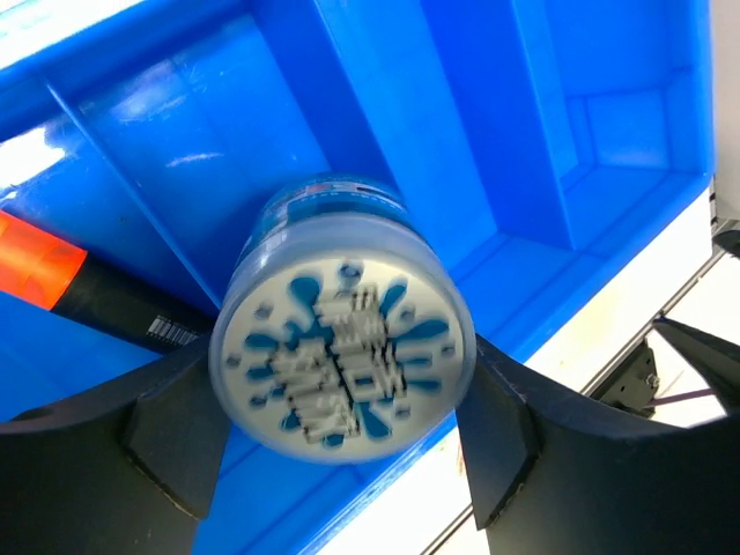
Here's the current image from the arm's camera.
Between the point at 683,82 and the point at 438,271, what's the distance, in cm? A rough figure will do.
approximately 21 centimetres

Tell me the distance from the viewpoint to the point at 578,306. (Unit: cm) A rough figure will do.
approximately 22 centimetres

which is nearer, the point at 639,39 or the point at 308,531
the point at 308,531

Report the depth value at the point at 186,361. (Unit: cm) A rough figure will do.
approximately 11 centimetres

